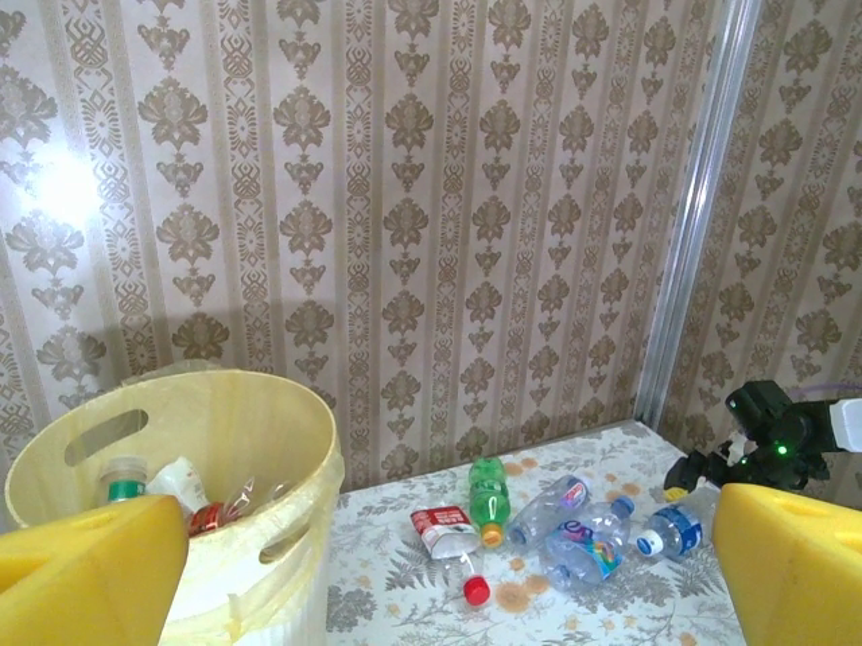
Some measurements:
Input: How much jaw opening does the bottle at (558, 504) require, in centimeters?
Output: 5.1 centimeters.
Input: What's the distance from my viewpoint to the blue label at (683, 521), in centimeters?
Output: 73.9 centimeters.
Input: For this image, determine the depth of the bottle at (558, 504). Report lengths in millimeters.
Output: 781 millimeters.
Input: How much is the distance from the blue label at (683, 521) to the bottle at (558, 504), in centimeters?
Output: 17.4 centimeters.
